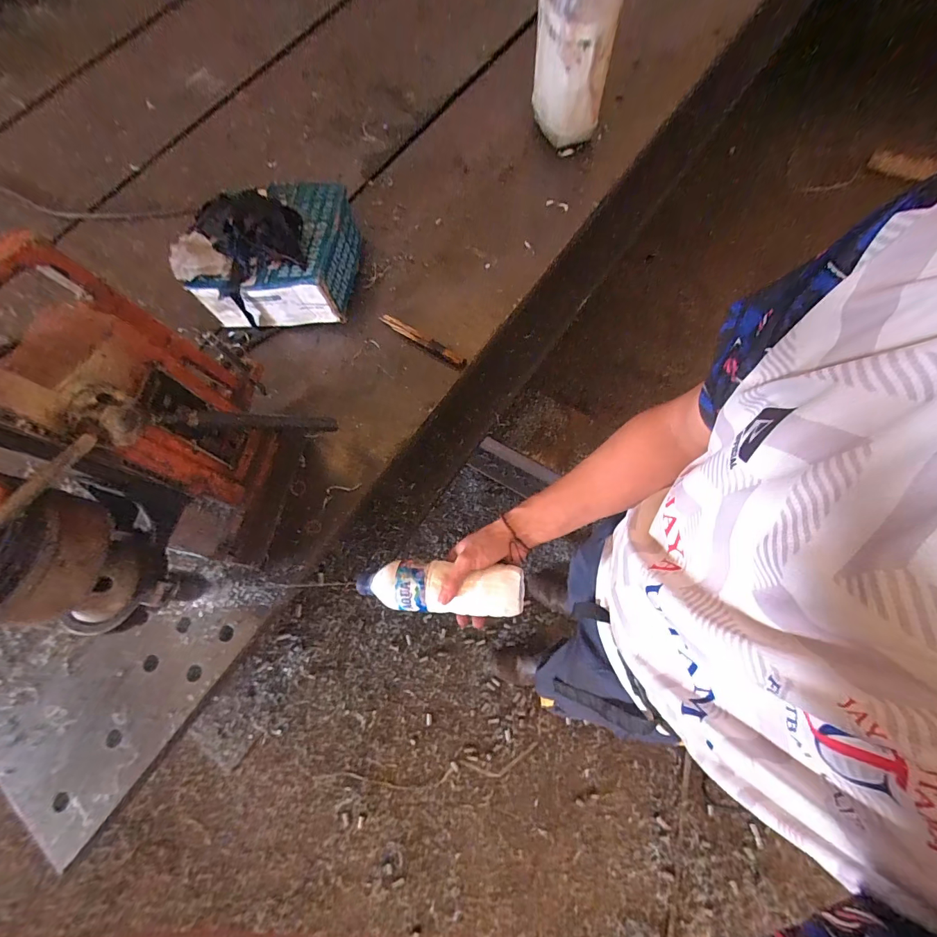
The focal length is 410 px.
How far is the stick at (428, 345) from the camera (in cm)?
80.0
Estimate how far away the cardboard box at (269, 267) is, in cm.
82.5
